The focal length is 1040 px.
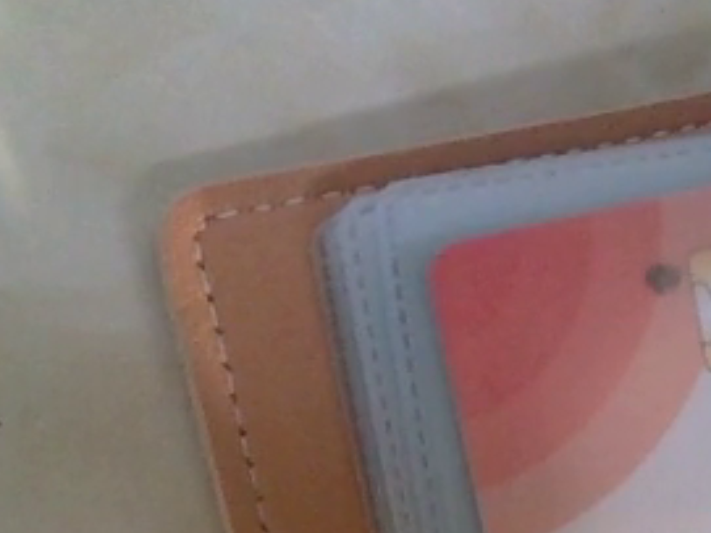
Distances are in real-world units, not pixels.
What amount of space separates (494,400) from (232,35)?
0.04 meters

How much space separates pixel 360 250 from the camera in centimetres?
8.8

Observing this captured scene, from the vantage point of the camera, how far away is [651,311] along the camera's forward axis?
0.09 m

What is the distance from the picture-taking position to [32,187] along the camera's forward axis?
0.300ft

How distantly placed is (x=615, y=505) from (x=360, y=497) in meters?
0.02

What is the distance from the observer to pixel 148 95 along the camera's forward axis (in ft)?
0.31

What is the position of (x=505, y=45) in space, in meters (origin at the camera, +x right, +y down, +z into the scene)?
(0.016, -0.022, 0.107)

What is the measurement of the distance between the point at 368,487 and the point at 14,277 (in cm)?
3.5

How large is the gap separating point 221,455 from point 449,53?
0.04m

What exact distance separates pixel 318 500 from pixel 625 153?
42 mm

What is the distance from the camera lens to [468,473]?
0.09 meters

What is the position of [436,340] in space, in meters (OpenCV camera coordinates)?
(0.007, 0.006, 0.088)

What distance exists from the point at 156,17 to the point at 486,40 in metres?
0.03

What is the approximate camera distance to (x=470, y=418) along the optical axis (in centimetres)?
8.7

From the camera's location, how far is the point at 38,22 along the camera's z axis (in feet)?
0.30

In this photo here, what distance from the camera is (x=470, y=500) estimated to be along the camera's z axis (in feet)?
0.29

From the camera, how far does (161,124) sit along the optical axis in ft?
0.31

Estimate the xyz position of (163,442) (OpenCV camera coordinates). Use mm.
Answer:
(-17, 16, 93)
